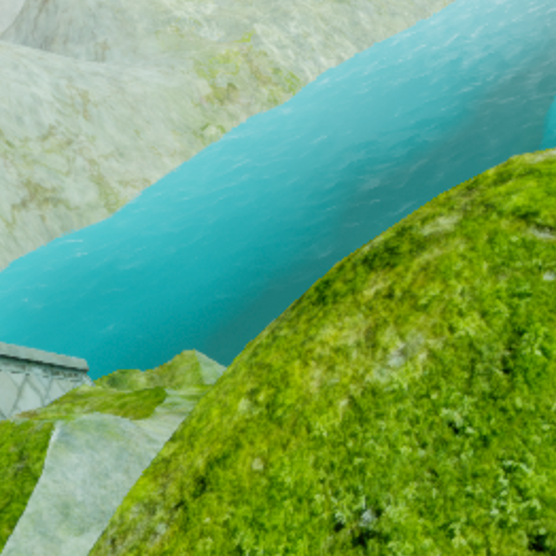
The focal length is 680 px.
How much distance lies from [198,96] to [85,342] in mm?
14899

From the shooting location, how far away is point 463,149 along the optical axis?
3710cm

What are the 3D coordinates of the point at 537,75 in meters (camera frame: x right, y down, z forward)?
(16.87, -13.21, 41.55)

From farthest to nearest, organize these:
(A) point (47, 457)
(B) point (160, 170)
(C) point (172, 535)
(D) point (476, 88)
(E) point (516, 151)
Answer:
1. (D) point (476, 88)
2. (E) point (516, 151)
3. (B) point (160, 170)
4. (A) point (47, 457)
5. (C) point (172, 535)

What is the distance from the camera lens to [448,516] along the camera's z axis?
3.25 feet

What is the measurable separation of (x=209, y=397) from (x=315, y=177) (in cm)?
3390

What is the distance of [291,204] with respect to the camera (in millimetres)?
33173

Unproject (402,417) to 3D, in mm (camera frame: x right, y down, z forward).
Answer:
(227, 248, 1191)

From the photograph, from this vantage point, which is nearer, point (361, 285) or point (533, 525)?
point (533, 525)

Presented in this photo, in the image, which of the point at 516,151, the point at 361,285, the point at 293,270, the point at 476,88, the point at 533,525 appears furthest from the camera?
the point at 476,88

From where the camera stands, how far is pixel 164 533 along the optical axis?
136cm

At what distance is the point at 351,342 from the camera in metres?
1.40

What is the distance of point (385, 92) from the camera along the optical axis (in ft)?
128

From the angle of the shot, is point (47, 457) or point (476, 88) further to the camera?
point (476, 88)

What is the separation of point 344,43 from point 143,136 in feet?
46.4

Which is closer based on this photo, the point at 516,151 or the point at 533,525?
the point at 533,525

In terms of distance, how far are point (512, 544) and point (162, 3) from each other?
144 feet

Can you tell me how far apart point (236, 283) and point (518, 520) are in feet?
95.3

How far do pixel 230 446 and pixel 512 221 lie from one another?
74cm

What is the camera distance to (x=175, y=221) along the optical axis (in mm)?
31559

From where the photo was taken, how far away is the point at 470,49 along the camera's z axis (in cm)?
4117

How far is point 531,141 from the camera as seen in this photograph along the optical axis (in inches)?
1392

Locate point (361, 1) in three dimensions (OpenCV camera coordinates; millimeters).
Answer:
(5485, -17297, 42383)
